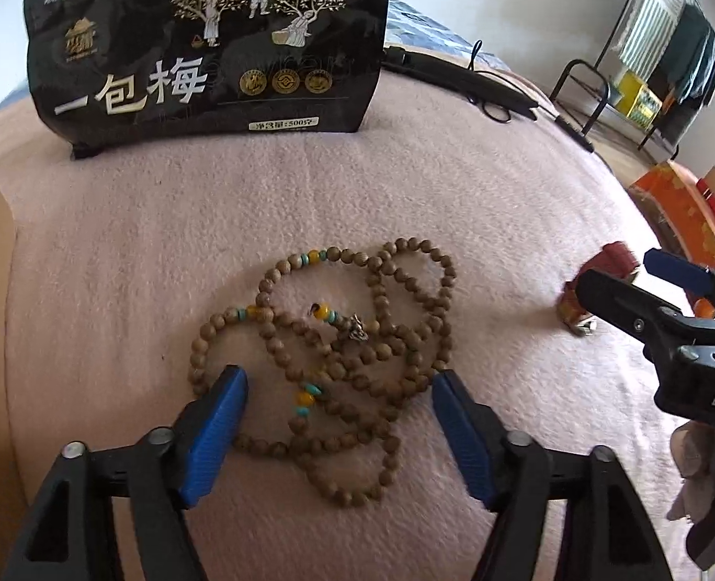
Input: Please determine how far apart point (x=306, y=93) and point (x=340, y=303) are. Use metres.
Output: roughly 0.134 metres
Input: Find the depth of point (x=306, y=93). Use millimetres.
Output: roughly 171 millimetres
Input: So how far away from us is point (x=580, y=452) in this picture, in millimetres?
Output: roughly 123 millimetres
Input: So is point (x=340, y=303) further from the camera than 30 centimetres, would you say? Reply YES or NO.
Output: NO
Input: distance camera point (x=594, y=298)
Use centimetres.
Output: roughly 11.1 centimetres
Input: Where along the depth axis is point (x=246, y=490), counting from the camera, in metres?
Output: roughly 0.092 metres
